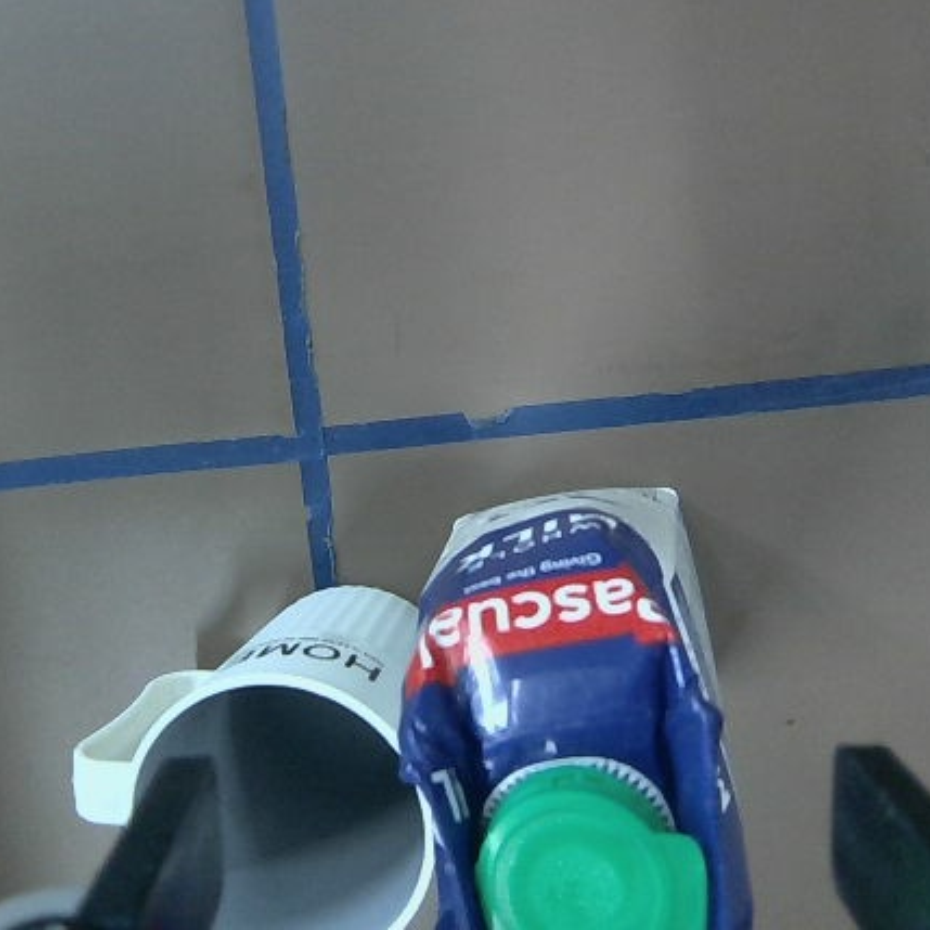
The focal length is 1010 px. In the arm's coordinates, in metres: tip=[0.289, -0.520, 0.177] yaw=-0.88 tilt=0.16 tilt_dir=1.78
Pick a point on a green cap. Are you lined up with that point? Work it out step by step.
Green cap: at (577, 855)
Spot straight below the gripper: (518, 772)
Gap right in the picture ≈ 0.010 m
Gap up in the picture ≈ -0.008 m
Picture right, in the arm's axes = (cos(yaw), sin(yaw)) = (cos(-0.88), sin(-0.88)) = (0.637, -0.771)
Picture up, in the arm's axes = (-sin(yaw), cos(yaw)) = (0.771, 0.637)
Move = gap right × picture right + gap up × picture up = 0.010 × (0.637, -0.771) + (-0.008) × (0.771, 0.637) = (0.000, -0.013) m
Goal = tip + move = (0.289, -0.520) + (0.000, -0.013) = (0.289, -0.533) m
Length of the move = √(0.000² + (-0.013)²) = 0.013 m
Lined up (within 0.02 m)? 0.013 < 0.02, so yes
